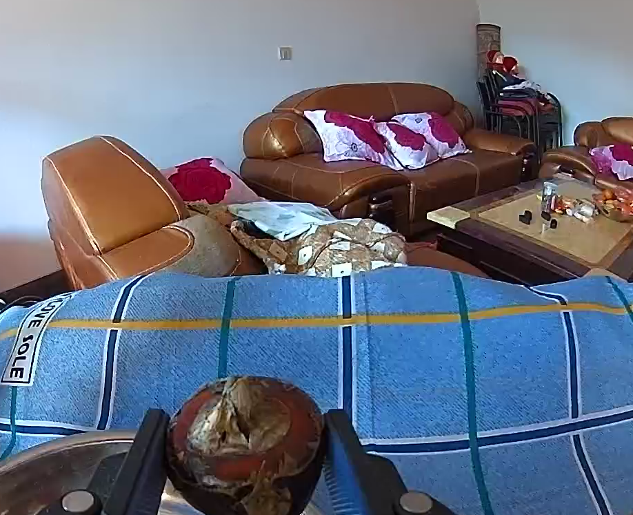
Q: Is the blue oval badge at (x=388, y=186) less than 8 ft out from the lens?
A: no blue oval badge visible
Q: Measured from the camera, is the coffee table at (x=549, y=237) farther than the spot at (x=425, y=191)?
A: no
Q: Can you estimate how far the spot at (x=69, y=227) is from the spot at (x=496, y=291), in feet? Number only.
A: 4.3
